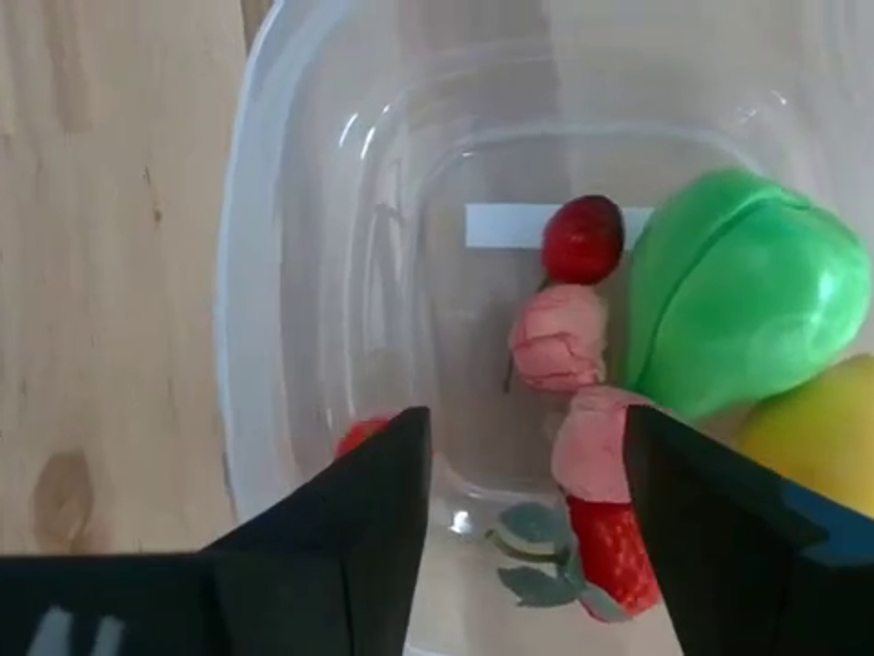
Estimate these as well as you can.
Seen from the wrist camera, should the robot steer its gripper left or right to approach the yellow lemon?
right
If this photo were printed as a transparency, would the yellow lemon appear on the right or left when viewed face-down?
left
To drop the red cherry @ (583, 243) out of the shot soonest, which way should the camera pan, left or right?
left
